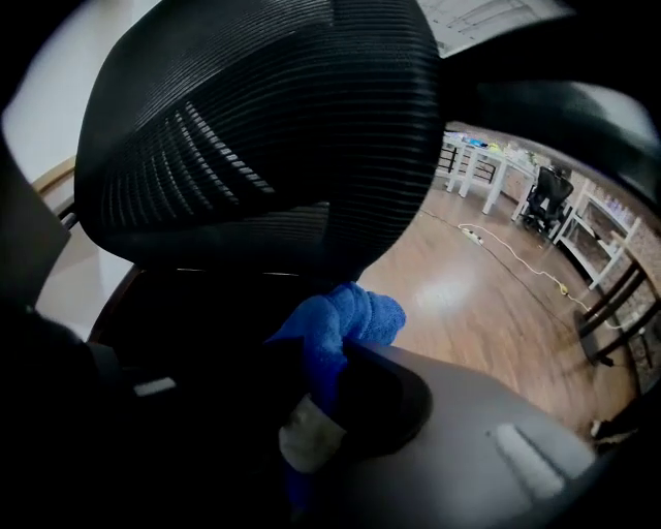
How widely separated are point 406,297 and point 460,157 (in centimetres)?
231.2

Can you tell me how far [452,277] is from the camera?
783mm

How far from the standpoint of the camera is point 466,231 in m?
1.11

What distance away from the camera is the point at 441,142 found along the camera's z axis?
4.6 centimetres

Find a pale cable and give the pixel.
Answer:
[509,248]

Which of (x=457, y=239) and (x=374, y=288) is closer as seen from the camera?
(x=374, y=288)

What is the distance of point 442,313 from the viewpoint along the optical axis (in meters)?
0.64

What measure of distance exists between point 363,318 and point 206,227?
16.7 cm

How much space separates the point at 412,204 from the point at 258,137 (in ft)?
0.28

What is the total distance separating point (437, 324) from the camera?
0.60m

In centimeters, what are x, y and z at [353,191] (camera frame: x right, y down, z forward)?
(1.3, -3.5, 7.6)

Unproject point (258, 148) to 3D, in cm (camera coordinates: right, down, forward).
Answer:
(-3.7, -6.0, 6.9)

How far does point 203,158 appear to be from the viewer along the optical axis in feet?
0.26

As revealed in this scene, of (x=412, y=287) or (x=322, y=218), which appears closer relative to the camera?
(x=322, y=218)

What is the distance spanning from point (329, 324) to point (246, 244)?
4.17 inches

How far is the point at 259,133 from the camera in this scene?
6.4cm

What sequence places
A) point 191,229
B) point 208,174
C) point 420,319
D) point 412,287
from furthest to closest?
point 412,287 > point 420,319 > point 191,229 > point 208,174

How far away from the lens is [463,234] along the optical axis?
1091 millimetres
